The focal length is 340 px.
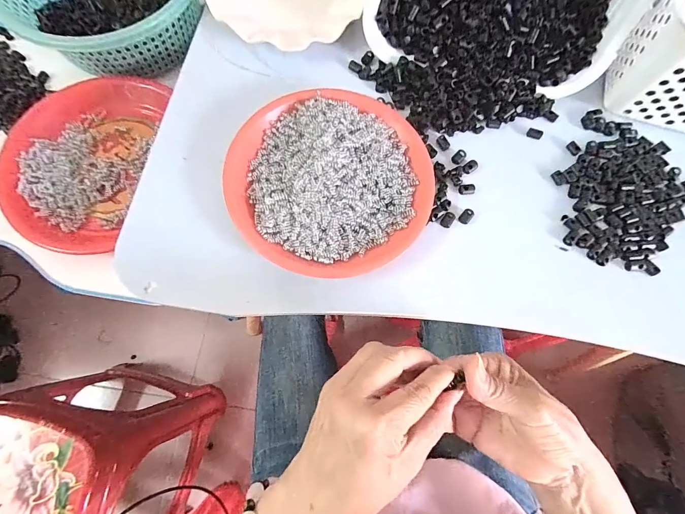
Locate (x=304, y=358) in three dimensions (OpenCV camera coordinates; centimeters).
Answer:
(-5.4, 14.4, 47.7)

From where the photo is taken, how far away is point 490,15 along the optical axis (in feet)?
1.109

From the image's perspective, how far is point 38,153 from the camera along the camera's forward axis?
0.395 metres

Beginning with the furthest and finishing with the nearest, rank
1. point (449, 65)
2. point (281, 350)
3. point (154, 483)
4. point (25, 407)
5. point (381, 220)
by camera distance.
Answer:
point (154, 483) > point (25, 407) > point (281, 350) > point (449, 65) > point (381, 220)

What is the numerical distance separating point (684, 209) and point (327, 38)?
418mm

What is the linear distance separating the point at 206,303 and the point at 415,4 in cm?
36.3

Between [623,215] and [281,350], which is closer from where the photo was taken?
[623,215]

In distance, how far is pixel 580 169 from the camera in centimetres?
36.0

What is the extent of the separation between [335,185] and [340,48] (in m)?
0.186

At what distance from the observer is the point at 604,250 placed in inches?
13.14

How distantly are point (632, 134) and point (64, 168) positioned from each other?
0.649 metres

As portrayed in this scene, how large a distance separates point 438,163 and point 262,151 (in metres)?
0.185

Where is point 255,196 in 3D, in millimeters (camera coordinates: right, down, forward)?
(-83, -57, 318)

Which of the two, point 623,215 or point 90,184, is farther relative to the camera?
point 90,184

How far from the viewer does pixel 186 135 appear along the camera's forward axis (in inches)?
13.64

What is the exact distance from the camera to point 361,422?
0.608 ft

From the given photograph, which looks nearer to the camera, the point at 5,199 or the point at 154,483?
the point at 5,199

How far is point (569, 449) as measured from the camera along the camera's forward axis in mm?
234

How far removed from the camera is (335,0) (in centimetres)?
39.3

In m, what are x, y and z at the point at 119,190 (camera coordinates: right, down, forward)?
(-0.264, -0.079, 0.397)

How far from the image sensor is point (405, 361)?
222 mm

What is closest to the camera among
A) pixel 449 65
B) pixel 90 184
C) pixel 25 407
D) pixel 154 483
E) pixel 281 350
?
pixel 449 65

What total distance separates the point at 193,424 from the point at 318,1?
0.827 metres
